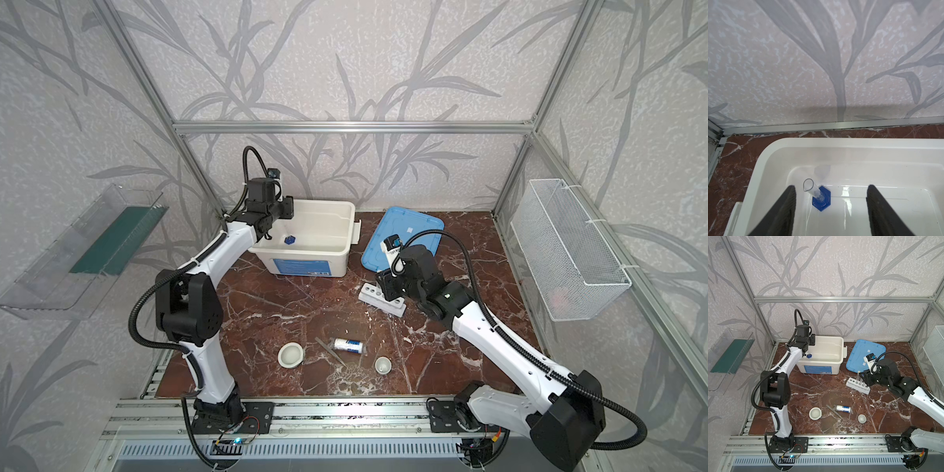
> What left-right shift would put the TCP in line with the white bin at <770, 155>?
3.0 inches left
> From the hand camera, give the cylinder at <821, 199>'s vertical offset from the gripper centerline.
7.2 inches down
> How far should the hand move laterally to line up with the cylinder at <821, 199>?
0.7 inches left
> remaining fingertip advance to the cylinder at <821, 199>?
4.6 inches
